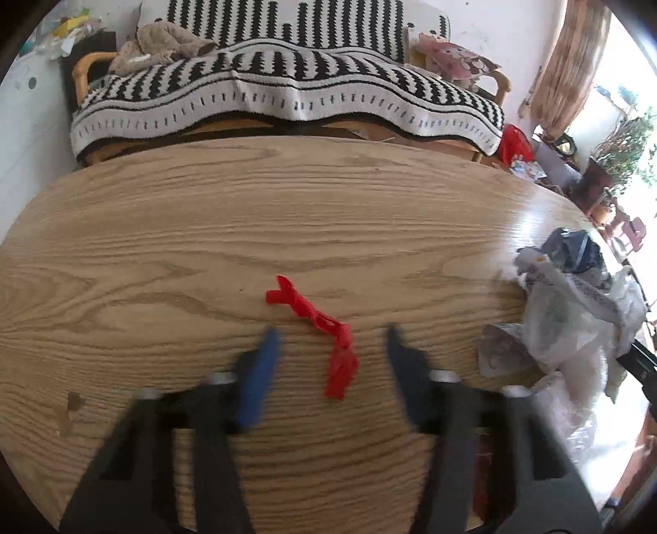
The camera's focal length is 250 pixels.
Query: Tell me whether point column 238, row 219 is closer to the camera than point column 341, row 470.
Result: no
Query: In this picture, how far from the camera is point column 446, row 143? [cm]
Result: 83.9
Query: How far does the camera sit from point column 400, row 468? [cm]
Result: 9.9
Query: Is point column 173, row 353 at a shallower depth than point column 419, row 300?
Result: yes
